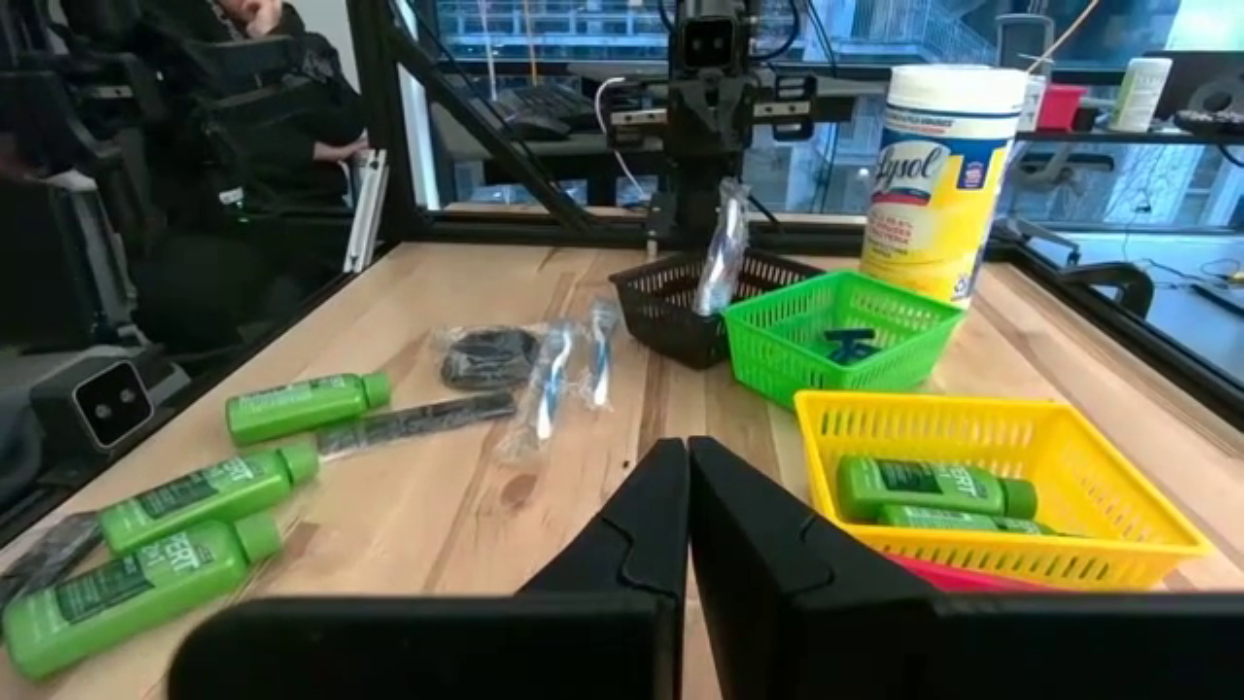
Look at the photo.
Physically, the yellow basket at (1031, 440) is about 0.16 metres in length.
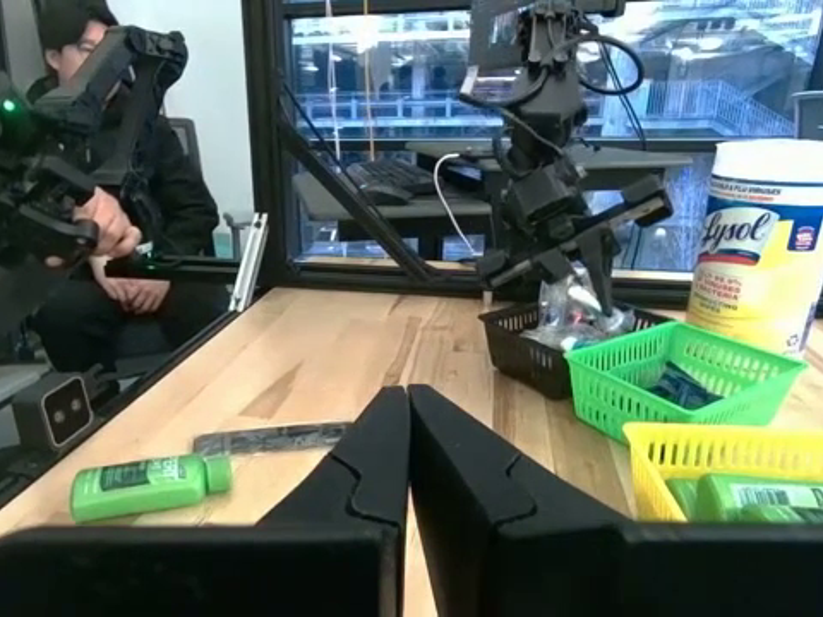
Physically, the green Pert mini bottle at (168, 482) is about 0.10 metres in length.
